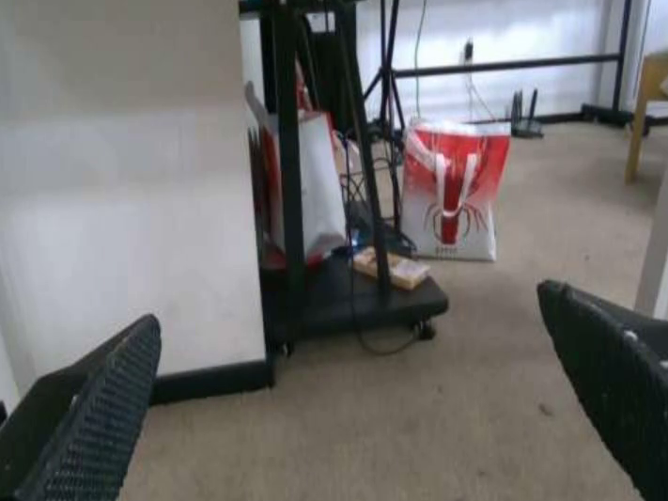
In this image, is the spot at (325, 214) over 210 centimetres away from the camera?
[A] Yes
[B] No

B

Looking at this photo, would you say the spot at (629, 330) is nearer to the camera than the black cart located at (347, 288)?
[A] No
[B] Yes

B

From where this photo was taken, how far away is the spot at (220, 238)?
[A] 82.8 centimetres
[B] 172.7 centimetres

A

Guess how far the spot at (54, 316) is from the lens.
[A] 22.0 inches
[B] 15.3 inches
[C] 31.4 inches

C

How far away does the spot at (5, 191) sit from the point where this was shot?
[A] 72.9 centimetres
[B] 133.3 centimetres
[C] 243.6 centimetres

A

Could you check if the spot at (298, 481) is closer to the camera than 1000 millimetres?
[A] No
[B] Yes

B

